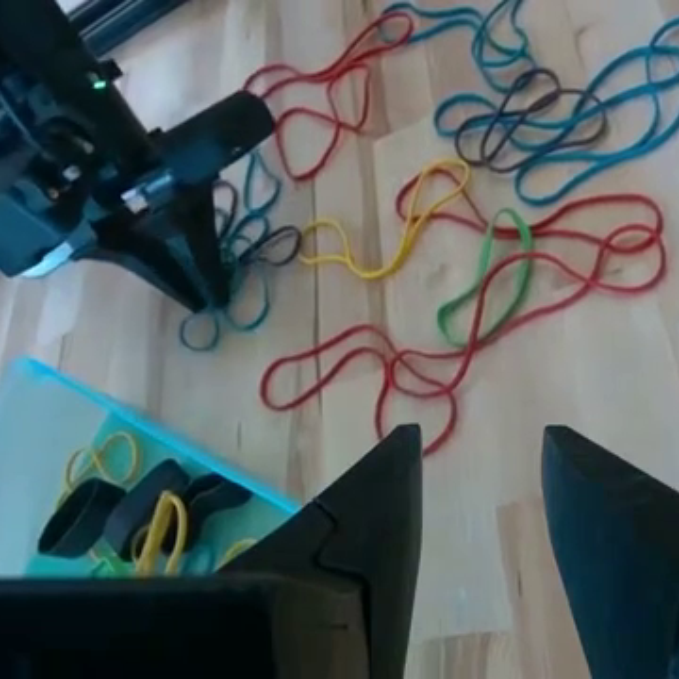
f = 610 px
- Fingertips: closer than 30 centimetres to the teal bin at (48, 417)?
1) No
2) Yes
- 1) No
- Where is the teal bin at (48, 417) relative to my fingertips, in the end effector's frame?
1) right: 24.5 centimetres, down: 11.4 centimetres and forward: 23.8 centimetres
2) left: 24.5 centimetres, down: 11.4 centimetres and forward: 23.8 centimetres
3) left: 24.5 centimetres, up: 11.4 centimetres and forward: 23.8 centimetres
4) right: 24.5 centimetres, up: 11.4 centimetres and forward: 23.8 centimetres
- 2) left: 24.5 centimetres, down: 11.4 centimetres and forward: 23.8 centimetres
